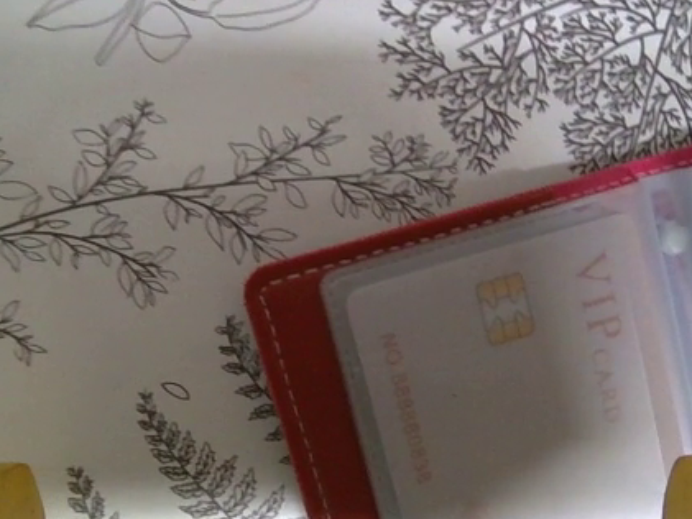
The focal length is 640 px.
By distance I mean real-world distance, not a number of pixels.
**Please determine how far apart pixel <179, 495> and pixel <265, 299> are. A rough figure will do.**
4 cm

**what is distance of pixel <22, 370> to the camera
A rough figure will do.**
11 cm

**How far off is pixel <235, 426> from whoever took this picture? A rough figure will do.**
12 cm

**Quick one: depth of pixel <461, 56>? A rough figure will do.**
12 cm

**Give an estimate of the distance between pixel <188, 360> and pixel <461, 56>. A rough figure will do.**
7 cm

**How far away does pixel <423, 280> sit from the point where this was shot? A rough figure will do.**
11 cm

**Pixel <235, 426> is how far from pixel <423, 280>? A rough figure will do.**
4 cm

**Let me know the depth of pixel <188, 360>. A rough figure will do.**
11 cm

